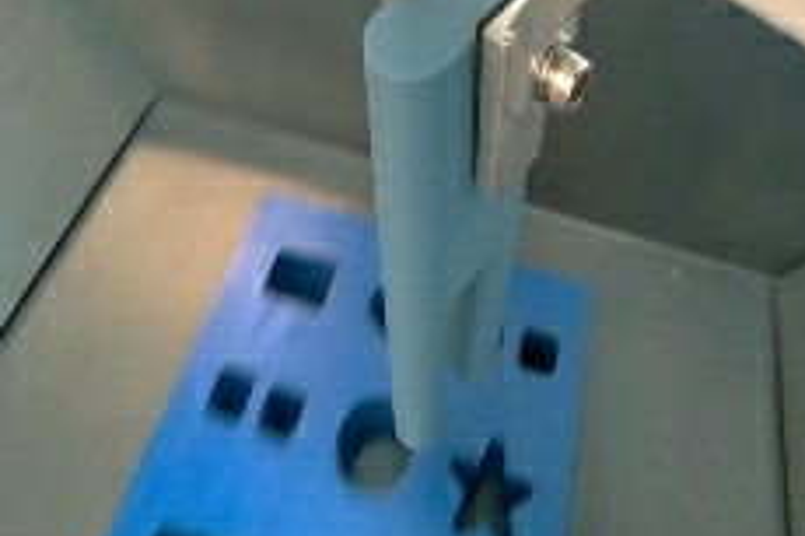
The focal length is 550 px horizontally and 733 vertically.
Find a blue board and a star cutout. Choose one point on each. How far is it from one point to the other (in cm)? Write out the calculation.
Blue board: at (274, 527), depth: about 28.3 cm
Star cutout: at (491, 499), depth: about 32.6 cm
Gap across the image: about 11.7 cm
Depth gap = 32.6 - 28.3 = 4.3 cm
Straight-line distance = sqrt(gap across the image^2 + depth gap^2) = sqrt(11.7^2 + 4.3^2) = 12.5 cm
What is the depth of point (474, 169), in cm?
14.1
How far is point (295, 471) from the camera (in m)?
0.295
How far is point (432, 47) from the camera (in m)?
0.114
